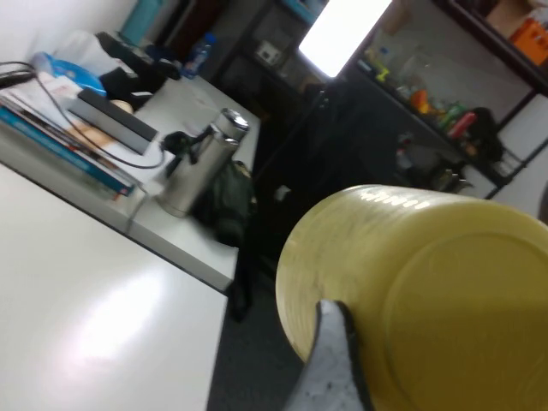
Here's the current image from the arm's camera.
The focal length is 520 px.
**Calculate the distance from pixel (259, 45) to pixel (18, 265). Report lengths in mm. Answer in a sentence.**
The distance of pixel (259, 45) from pixel (18, 265) is about 1977 millimetres.

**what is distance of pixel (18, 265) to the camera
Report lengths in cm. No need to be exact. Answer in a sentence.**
From where the picture was taken, pixel (18, 265) is about 73 centimetres away.

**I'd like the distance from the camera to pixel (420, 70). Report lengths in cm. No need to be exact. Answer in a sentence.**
Relative to the camera, pixel (420, 70) sits at a depth of 251 centimetres.

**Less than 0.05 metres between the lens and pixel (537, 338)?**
No

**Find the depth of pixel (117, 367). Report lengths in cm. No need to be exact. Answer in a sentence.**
From the lens, pixel (117, 367) is about 70 centimetres away.

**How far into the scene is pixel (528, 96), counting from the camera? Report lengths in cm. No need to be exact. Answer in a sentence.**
From the viewpoint of this photo, pixel (528, 96) is 253 centimetres away.

